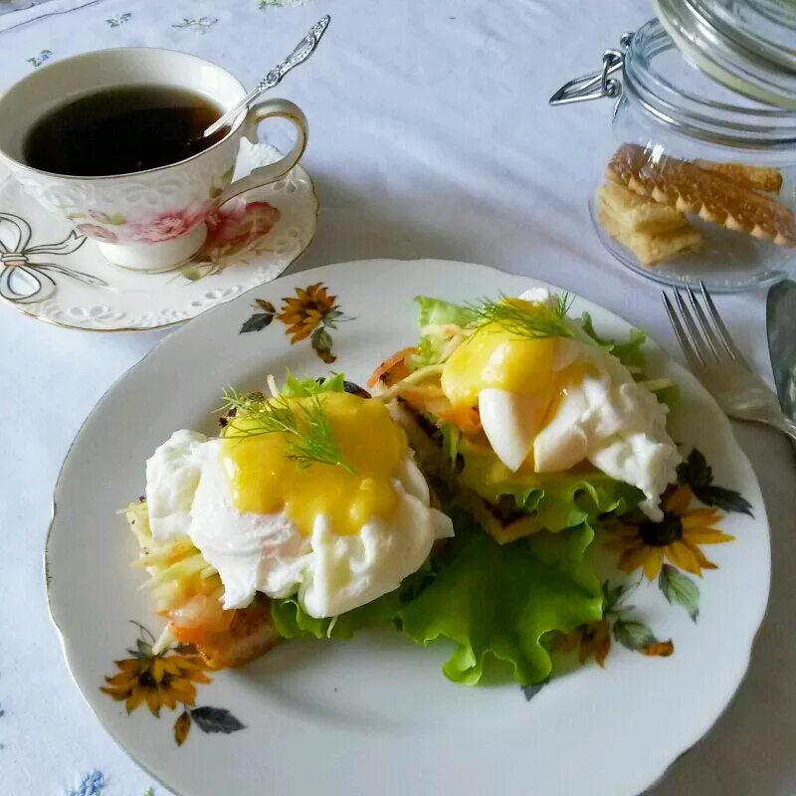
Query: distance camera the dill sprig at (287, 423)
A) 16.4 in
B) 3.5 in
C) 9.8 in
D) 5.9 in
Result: A) 16.4 in
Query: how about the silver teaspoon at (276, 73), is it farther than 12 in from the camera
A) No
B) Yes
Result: B) Yes
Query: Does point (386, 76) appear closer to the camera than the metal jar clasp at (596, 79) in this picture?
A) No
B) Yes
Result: A) No
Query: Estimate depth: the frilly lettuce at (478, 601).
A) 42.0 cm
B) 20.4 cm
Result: A) 42.0 cm
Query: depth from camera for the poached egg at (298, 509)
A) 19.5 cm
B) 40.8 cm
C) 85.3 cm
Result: B) 40.8 cm
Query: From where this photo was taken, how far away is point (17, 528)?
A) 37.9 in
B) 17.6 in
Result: B) 17.6 in
